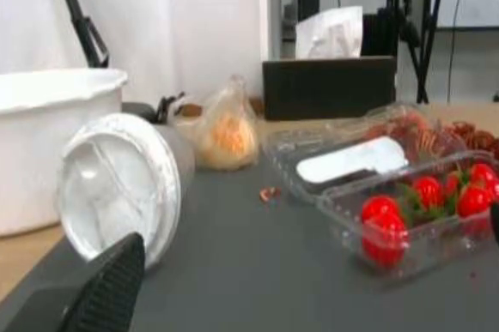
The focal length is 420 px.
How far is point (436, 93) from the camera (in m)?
2.759
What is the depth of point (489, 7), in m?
2.471
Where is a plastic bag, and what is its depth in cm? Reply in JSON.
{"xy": [224, 138], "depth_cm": 50.0}
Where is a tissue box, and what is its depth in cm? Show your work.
Position in the image: (327, 87)
Edges: (264, 90), (394, 85)
Size in the image = √((394 - 264)² + (90 - 85)²) = 130 px
True size ≈ 22.8 cm
Distance from the camera = focal length · true size / size in the image = 420 · 22.8 / 130 = 73.7 cm
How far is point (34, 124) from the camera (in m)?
0.356
